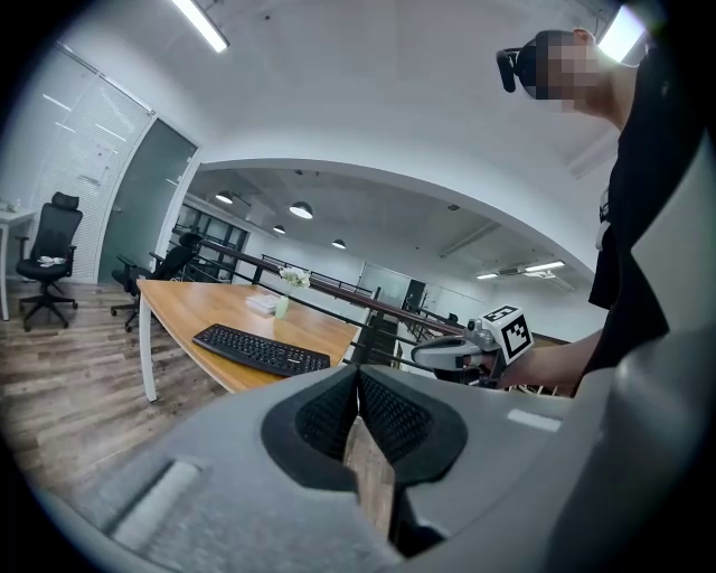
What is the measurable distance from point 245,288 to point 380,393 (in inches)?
56.25

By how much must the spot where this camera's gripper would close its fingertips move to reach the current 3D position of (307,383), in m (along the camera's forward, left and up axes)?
(-0.033, 0.033, 0.003)

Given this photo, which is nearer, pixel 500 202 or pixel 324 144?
pixel 500 202

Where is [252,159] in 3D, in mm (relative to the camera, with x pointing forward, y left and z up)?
(1654, 1331, 1582)

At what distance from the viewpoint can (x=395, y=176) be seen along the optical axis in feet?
4.61

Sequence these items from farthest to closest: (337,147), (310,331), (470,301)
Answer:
(470,301), (337,147), (310,331)

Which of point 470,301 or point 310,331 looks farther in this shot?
point 470,301

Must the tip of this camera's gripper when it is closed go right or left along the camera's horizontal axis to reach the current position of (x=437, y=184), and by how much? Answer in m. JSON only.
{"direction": "right", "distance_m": 0.718}

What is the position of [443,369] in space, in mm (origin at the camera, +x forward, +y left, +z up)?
(240, -140, -140)

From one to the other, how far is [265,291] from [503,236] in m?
4.99

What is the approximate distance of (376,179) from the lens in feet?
5.07

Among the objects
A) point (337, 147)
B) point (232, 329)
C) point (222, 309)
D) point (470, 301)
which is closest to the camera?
point (232, 329)

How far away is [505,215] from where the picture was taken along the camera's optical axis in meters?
1.23

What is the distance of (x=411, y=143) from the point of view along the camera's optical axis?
52.92 inches

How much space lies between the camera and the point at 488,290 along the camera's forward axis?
5.22 metres

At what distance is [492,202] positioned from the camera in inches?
48.15

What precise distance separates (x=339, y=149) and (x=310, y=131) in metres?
0.54

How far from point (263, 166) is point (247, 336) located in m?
2.28

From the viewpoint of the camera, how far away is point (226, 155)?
5.686 ft

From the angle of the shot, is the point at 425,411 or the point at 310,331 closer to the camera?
the point at 425,411

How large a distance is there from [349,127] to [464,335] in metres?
2.17

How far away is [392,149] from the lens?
1374 millimetres

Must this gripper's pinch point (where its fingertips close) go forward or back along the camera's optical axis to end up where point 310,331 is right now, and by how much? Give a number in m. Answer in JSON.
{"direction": "forward", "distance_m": 0.782}

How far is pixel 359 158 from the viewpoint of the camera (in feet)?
4.66

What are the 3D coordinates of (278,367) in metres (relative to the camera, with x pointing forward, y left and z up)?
(0.444, 0.234, -0.249)

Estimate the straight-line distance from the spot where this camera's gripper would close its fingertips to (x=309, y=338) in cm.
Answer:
76.0

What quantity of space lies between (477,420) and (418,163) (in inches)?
71.74
